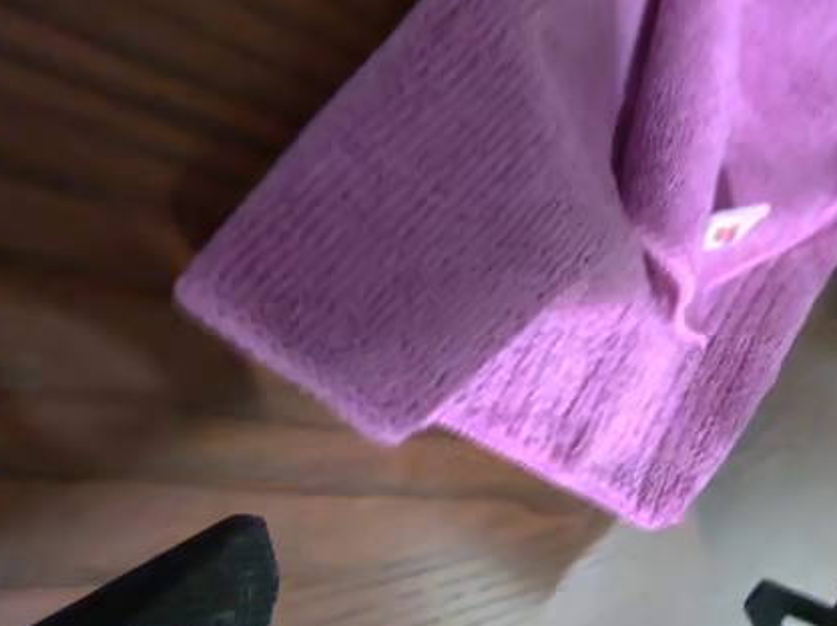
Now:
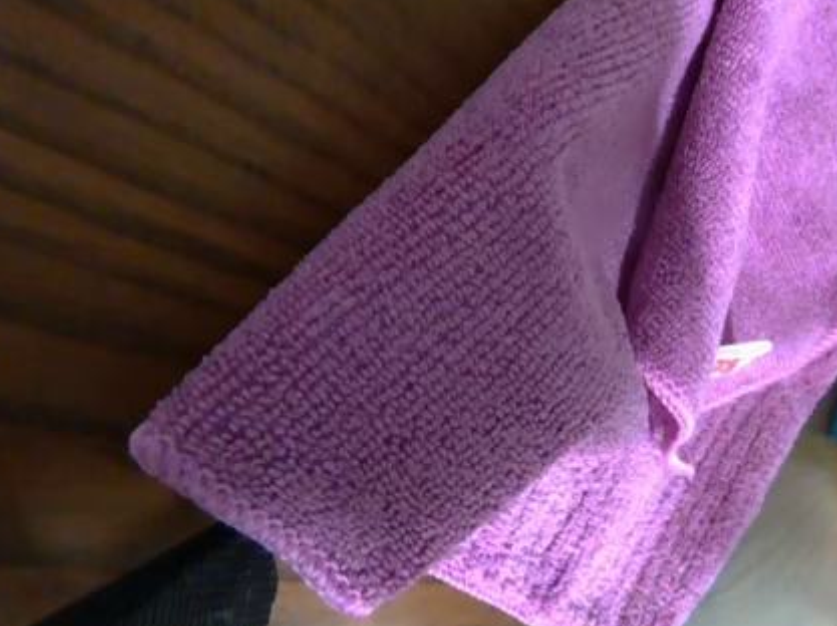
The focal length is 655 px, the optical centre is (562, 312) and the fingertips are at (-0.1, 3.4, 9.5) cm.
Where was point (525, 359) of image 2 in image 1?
[514, 204]
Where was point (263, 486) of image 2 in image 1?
[292, 325]
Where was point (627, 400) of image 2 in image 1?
[617, 247]
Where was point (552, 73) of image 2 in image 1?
out of view
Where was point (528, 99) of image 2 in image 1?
out of view
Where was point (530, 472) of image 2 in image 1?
[529, 312]
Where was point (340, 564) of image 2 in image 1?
[368, 398]
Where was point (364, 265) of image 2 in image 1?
[358, 126]
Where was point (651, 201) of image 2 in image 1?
[638, 70]
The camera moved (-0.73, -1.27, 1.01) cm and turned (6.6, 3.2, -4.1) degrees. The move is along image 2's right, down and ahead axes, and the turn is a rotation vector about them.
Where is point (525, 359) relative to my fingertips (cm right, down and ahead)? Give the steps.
In image 1: (514, 204)
Lens distortion: small
With the camera's turn undone = (514, 204) rotated by (-6.6, -3.2, 4.1) degrees = (483, 276)
Disparity in y = 276 - 359 = -83 px
Pixels from centre = 276 - 312 = -36 px
Depth = (focal length * move down - pixels from centre * move ahead) / disparity = (655 * (-1.27) - (-36) * 1.01) / (-83) = (-831.85 - (-36.36)) / (-83) = -795.49 / (-83) = 9.6 cm
Right of the camera = (x - centre x) * depth / focal length = (525 - 562) * 9.6 / 655 = -0.5 cm
Down from the camera = (y - centre y) * depth / focal length = (359 - 312) * 9.6 / 655 = 0.7 cm
Offset = (right, down, depth) - fingertips = (-0.5, 0.7, 9.6) - (-0.1, 3.4, 9.5) = (-0.4, -2.7, 0.1) cm
Between the fingers? no
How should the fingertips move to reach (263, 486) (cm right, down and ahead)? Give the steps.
In image 1: (292, 325)
Lens distortion: small
With the camera's turn undone = (292, 325) rotated by (-6.6, -3.2, 4.1) degrees = (243, 381)
Disparity in y = 381 - 486 = -105 px
Pixels from centre = 381 - 312 = 69 px
Depth = (focal length * move down - pixels from centre * move ahead) / disparity = (655 * (-1.27) - 69 * 1.01) / (-105) = (-831.85 - 69.69) / (-105) = -901.54 / (-105) = 8.6 cm
Right of the camera = (x - centre x) * depth / focal length = (263 - 562) * 8.6 / 655 = -3.9 cm
Down from the camera = (y - centre y) * depth / focal length = (486 - 312) * 8.6 / 655 = 2.3 cm
Offset = (right, down, depth) - fingertips = (-3.9, 2.3, 8.6) - (-0.1, 3.4, 9.5) = (-3.8, -1.1, -0.9) cm
Between the fingers? maybe
